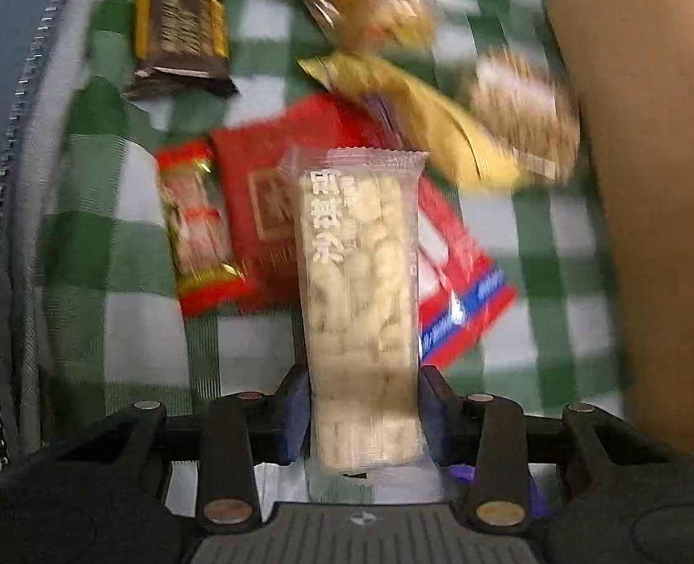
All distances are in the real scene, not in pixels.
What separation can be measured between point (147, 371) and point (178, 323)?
0.022 metres

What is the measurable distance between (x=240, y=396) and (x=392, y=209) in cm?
6.3

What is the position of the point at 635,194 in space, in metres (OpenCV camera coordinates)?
(0.174, -0.052, 0.237)

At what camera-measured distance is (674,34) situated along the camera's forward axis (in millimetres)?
189

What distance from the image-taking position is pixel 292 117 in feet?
0.662

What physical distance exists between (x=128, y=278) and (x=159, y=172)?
52mm

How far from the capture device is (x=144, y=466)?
7.4 cm

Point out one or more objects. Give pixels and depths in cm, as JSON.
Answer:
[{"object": "red packets", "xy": [267, 197], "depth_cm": 19.0}, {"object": "pale rice-puff bar", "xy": [357, 285], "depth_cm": 12.5}, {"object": "dark chocolate bar", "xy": [180, 19], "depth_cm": 18.7}]

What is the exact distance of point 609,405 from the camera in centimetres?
23.7

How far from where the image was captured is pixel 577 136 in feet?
0.793

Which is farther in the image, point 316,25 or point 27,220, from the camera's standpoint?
point 316,25

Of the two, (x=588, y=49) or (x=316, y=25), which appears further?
(x=588, y=49)

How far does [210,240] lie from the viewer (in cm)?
18.2

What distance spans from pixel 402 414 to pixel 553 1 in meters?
0.331

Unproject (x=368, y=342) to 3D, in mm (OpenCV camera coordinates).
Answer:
(6, 17, 130)

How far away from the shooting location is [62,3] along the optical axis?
16.6 cm

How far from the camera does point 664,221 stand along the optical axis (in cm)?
21.7

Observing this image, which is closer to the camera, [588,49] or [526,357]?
[526,357]
